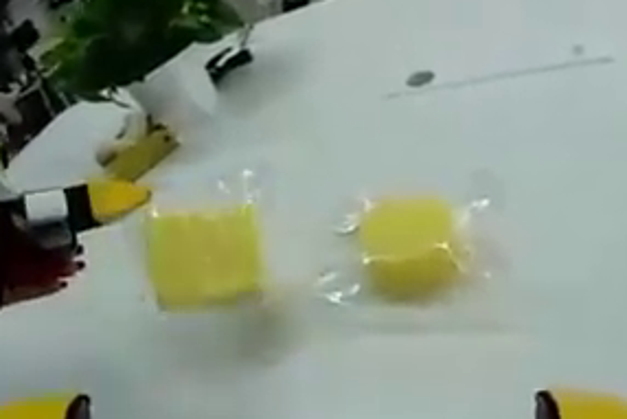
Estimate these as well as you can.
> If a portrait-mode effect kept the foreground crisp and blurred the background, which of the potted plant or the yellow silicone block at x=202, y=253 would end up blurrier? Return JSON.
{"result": "the potted plant"}
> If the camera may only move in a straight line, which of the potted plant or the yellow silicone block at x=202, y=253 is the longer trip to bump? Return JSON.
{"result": "the potted plant"}
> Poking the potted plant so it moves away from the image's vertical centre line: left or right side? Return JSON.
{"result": "right"}
